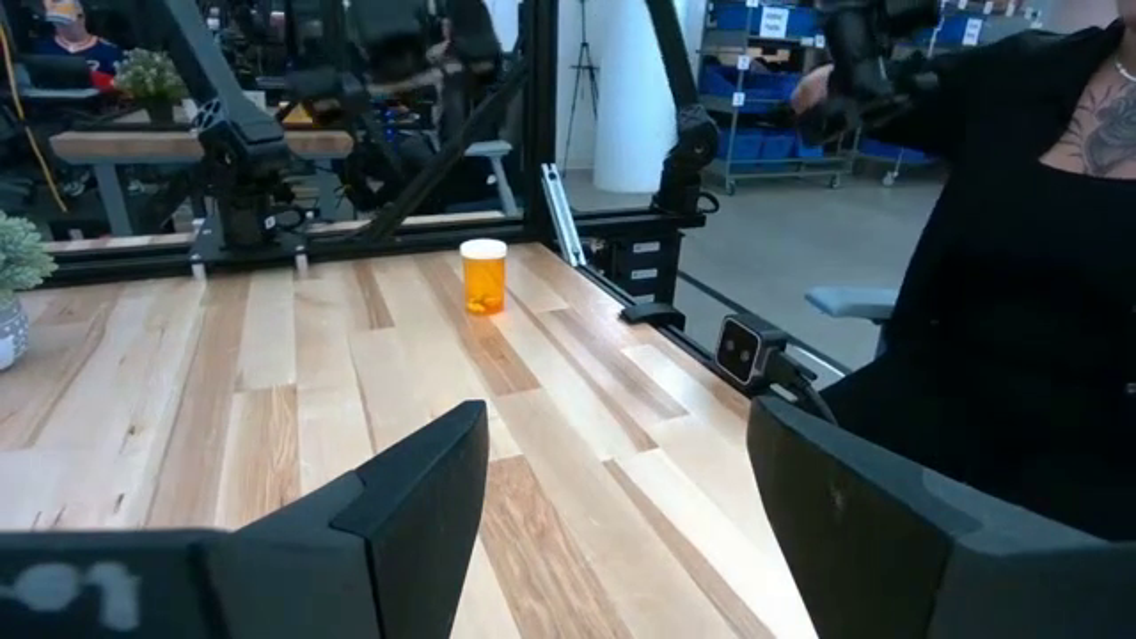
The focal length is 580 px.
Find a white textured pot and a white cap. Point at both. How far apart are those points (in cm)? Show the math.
White textured pot: pixel (13, 318), depth ~ 43.7 cm
White cap: pixel (480, 249), depth ~ 56.7 cm
Offset in the image plane ~ 34.5 cm
Depth offset = 56.7 - 43.7 = 13.0 cm
Distance = sqrt(offset in the image plane**2 + depth offset**2) = sqrt(34.5**2 + 13.0**2) = 36.9 cm
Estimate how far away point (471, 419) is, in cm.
9.5
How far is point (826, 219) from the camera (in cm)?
416.5
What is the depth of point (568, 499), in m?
0.34
